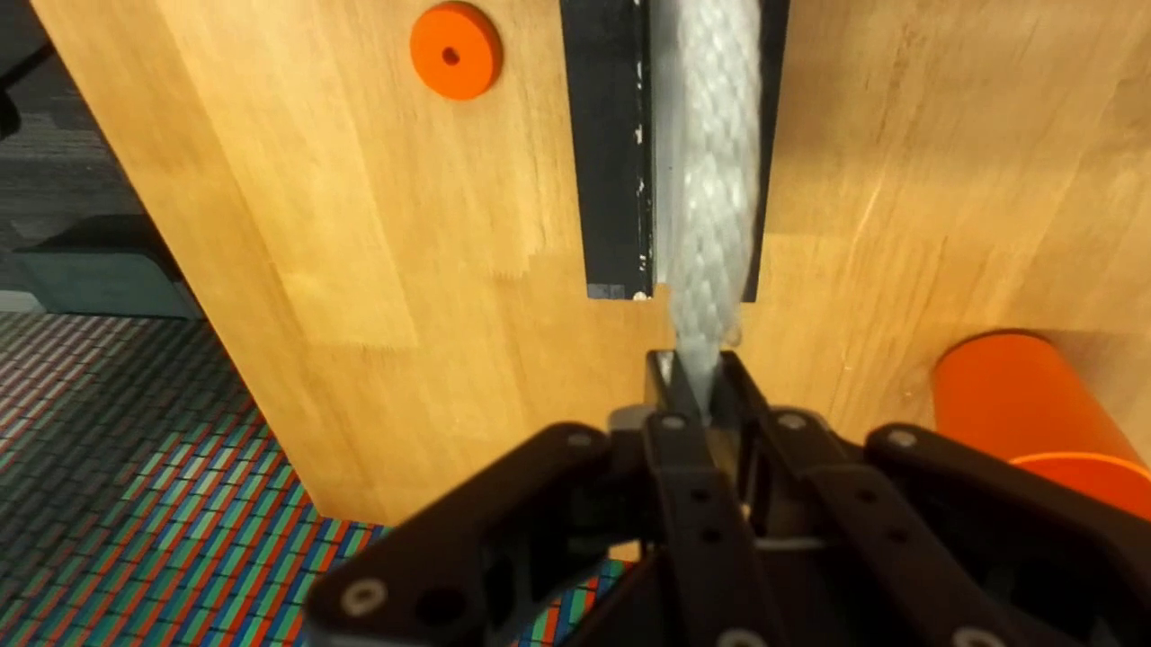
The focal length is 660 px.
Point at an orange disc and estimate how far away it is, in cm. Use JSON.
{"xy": [457, 52], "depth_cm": 26.6}
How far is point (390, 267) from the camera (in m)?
0.363
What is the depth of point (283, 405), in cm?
47.2
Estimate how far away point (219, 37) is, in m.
0.293
